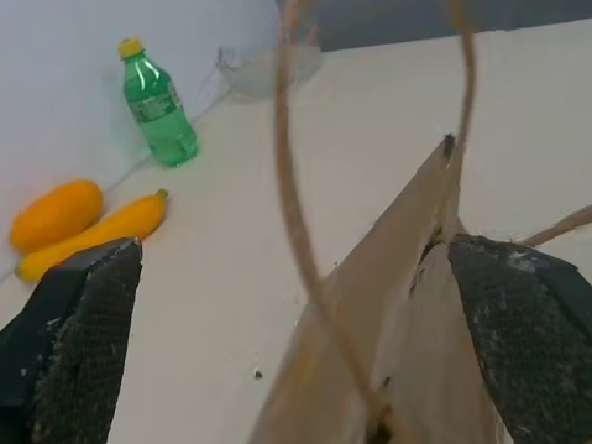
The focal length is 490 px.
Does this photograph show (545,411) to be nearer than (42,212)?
Yes

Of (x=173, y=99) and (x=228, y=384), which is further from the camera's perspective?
(x=173, y=99)

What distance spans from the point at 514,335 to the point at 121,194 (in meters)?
0.586

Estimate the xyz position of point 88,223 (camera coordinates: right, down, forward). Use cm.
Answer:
(-23.7, 0.2, 54.2)

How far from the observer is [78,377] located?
0.068 metres

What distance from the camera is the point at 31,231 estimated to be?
50.2cm

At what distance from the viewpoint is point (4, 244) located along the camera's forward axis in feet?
1.690

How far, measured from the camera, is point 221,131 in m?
0.678

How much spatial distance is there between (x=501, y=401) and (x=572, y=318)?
0.95 inches

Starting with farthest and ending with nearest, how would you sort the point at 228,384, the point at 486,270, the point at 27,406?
1. the point at 228,384
2. the point at 486,270
3. the point at 27,406

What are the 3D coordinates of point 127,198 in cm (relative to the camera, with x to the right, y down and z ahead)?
(-20.8, -2.9, 59.3)

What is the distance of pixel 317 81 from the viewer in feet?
2.352

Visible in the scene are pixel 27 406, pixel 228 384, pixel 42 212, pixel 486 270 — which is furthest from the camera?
pixel 42 212

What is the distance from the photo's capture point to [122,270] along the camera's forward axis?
90 millimetres

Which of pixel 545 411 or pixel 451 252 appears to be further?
pixel 451 252

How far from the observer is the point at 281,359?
32.1cm

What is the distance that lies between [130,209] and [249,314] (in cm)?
20.7

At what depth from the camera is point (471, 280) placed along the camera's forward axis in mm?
97

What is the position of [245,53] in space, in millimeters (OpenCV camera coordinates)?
(-85, -282, 809)

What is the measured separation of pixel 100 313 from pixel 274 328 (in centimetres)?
27.6

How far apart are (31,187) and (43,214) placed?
52 millimetres

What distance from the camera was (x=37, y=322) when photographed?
6.5 cm

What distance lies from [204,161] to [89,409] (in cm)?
56.0
